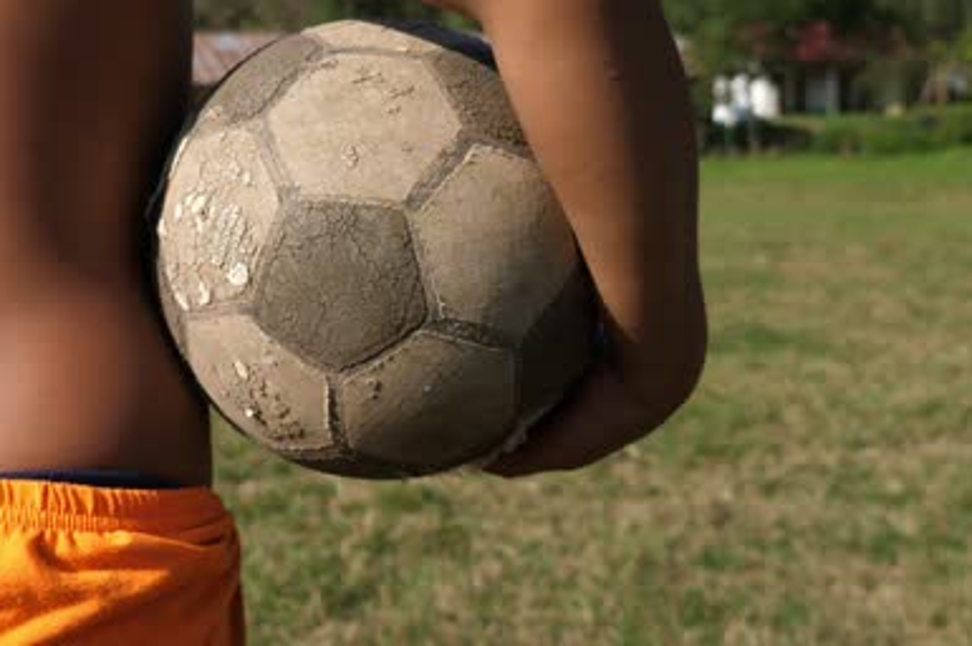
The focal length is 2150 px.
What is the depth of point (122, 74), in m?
1.016
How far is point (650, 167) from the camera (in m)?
0.948
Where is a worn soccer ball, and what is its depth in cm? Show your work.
Position in the image: (372, 253)
Edges: (276, 46), (468, 460)
Apparent size = √((468 − 276)² + (460 − 46)²) = 456 px
Actual size ≈ 22.0 cm
Distance = focal length × actual size / apparent size = 2150 × 22.0 / 456 = 103.7 cm
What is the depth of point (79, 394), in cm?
99.8
